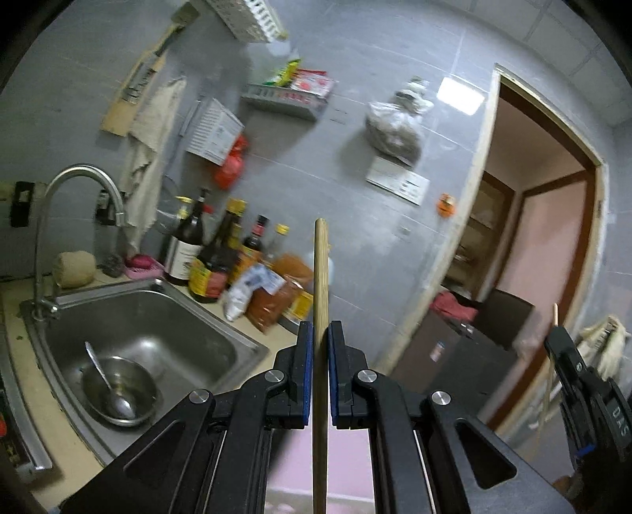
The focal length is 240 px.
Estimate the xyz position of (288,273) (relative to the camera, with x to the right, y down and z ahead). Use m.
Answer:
(-0.073, 0.017, 0.618)

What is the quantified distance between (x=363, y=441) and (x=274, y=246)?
1.828 feet

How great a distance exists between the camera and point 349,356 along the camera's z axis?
3.72 inches

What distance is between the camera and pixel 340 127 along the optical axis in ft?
2.14

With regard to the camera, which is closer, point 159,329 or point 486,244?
point 159,329

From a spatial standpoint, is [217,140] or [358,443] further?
[217,140]

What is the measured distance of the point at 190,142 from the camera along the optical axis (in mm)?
522

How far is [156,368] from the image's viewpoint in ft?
1.43

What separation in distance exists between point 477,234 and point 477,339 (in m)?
1.12

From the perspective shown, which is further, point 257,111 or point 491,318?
point 491,318

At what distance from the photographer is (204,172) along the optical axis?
64.7cm

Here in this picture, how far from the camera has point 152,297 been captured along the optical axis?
19.06 inches

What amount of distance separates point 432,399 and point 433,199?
0.68 metres

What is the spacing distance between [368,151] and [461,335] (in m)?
0.92

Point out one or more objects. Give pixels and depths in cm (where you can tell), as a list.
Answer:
- steel sink [150,316]: 48.3 cm
- cutting board [134,91]
- wooden chopstick [321,285]: 14.2 cm
- hanging cloth [150,158]: 38.8 cm
- bench [51,427]
- curved tap [81,170]

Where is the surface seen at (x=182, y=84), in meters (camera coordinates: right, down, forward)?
(-0.310, -0.418, 0.373)

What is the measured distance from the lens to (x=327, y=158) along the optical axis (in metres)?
0.67

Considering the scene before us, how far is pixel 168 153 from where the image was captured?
481 millimetres
